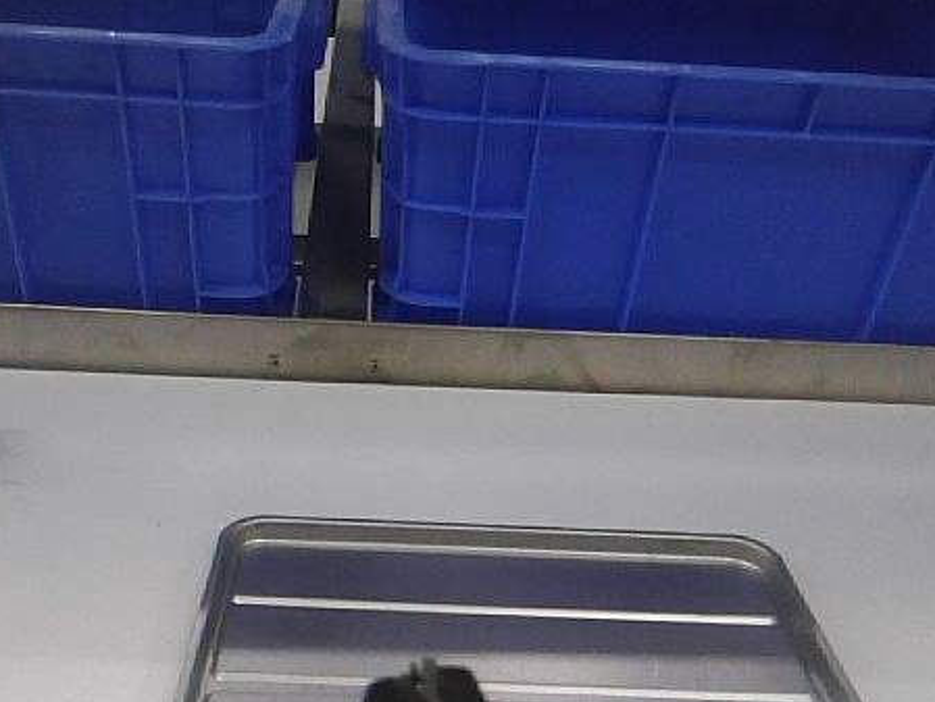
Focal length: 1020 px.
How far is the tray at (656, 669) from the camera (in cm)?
37.0
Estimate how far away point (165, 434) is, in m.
0.515
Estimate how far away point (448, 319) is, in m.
0.573
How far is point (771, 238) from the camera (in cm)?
54.1
